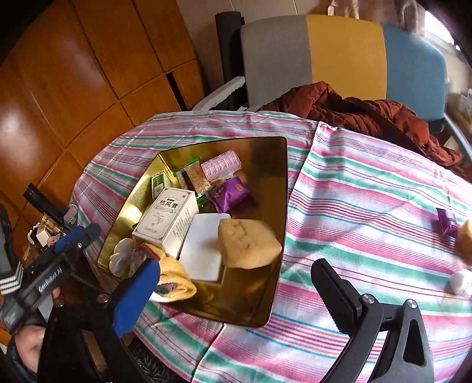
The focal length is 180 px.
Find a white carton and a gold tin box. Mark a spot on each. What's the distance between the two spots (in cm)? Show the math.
White carton: at (164, 226), depth ≈ 21.5 cm
Gold tin box: at (241, 297), depth ≈ 20.5 cm
Gap in the image plane ≈ 12.9 cm
Depth gap = 21.5 - 20.5 = 1.0 cm
Distance = √(gap in the image plane² + depth gap²) = √(12.9² + 1.0²) = 12.9 cm
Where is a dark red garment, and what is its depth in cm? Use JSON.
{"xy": [350, 110], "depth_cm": 39.9}
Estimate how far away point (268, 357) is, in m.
0.147
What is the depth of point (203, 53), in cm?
101.0
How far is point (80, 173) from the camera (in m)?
0.659
